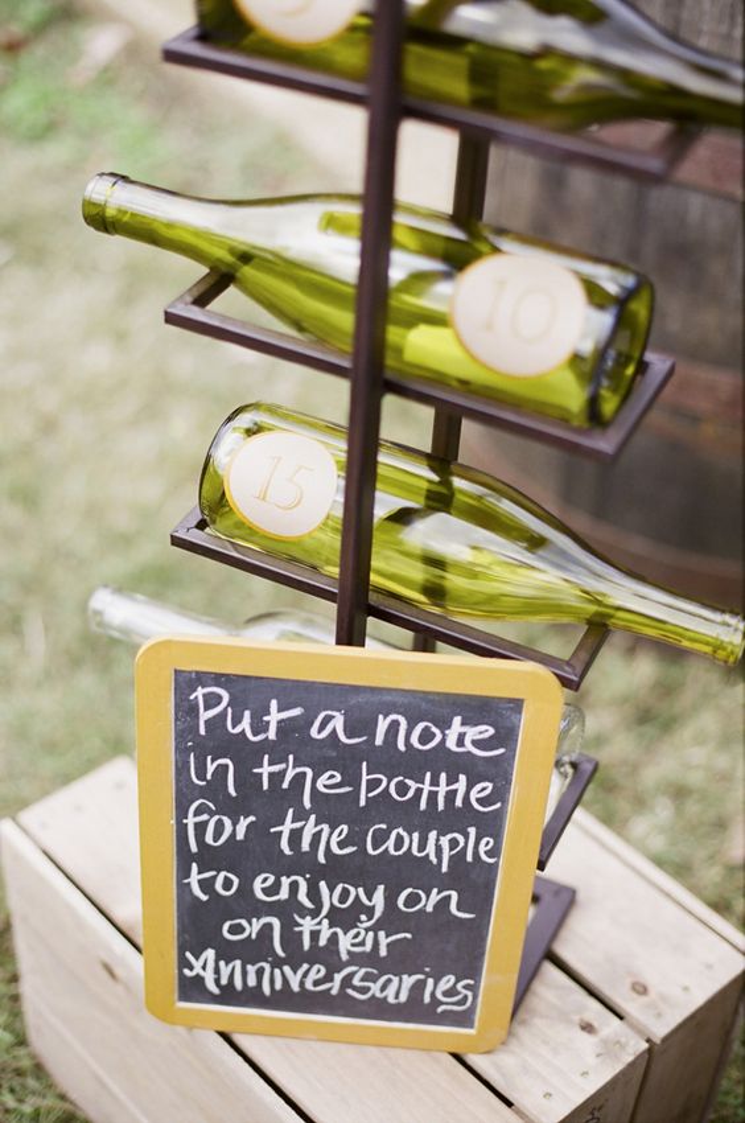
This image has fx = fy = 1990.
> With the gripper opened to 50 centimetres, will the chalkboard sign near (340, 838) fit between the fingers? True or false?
true
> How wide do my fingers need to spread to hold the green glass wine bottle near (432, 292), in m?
0.077 metres
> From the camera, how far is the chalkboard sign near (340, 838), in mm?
1047 millimetres
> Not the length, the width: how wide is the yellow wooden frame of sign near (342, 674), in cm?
19.8 centimetres
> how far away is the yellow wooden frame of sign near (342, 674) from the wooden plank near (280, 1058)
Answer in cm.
24.6 centimetres
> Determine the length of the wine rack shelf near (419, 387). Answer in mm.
228 millimetres
